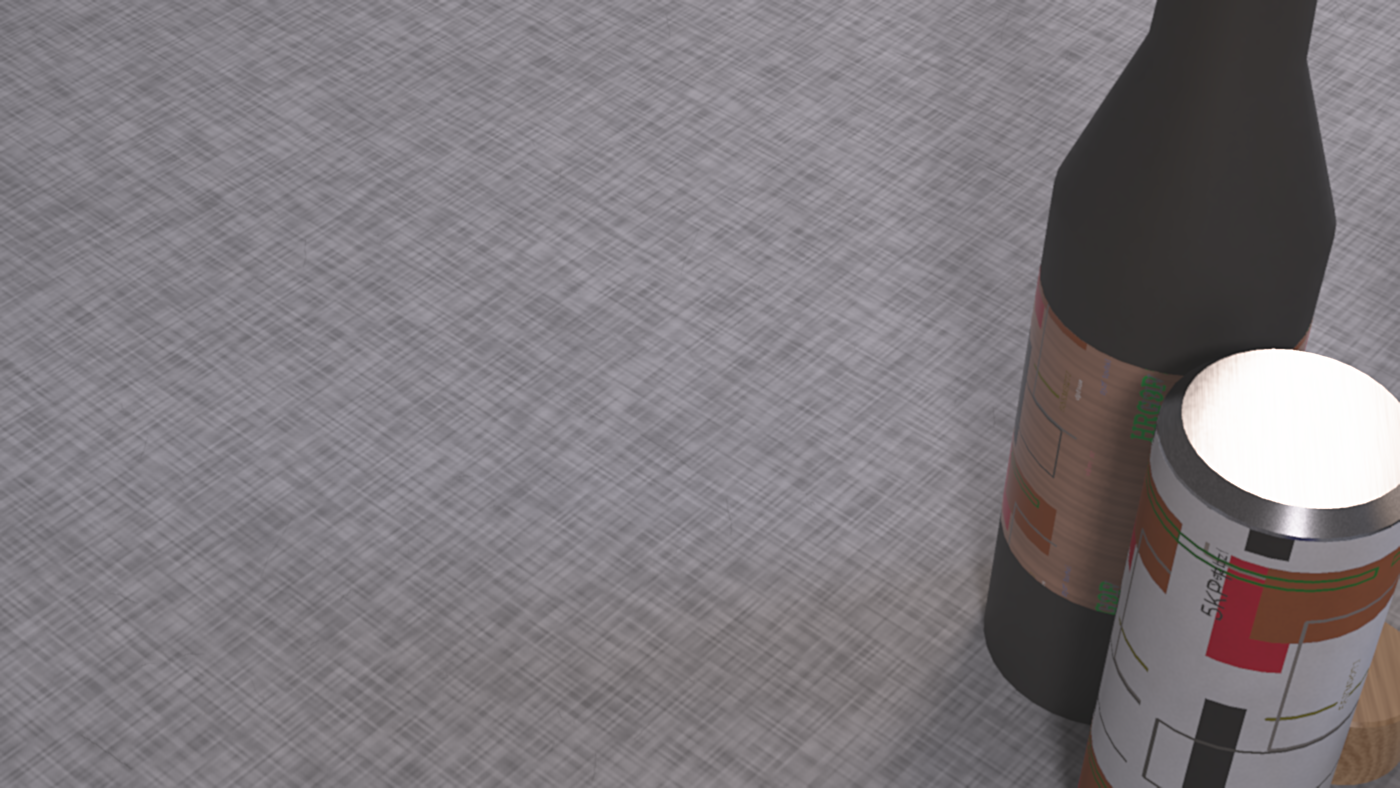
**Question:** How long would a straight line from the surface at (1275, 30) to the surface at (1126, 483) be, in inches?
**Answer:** 4

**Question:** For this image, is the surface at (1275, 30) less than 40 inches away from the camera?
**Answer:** Yes.

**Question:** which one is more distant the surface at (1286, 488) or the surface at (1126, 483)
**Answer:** surface at (1126, 483)

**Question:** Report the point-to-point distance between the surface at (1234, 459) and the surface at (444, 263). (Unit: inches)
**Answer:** 12

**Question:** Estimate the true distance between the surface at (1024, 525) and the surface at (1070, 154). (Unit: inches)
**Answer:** 4

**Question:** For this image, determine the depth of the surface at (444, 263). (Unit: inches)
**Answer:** 27

